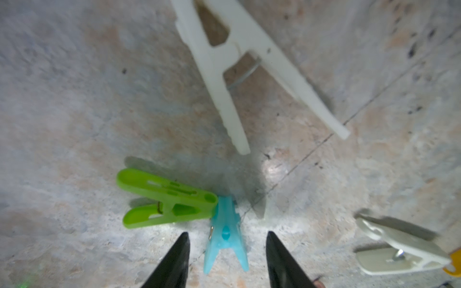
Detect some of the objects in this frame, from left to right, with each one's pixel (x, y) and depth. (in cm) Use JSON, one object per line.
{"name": "green clothespin", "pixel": [178, 202], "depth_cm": 8.0}
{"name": "blue clothespin", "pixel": [225, 233], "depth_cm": 8.6}
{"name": "white clothespin", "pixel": [409, 253], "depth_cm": 10.9}

